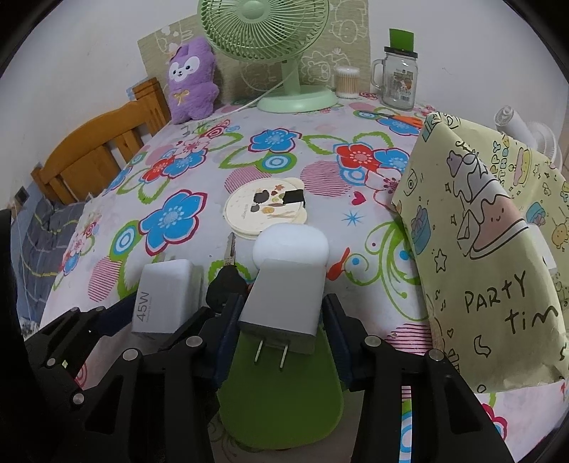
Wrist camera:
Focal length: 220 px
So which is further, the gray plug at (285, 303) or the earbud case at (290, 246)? earbud case
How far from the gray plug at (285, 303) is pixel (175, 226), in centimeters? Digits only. 15.7
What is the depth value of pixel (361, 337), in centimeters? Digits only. 7.9
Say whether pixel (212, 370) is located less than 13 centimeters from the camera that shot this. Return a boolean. true
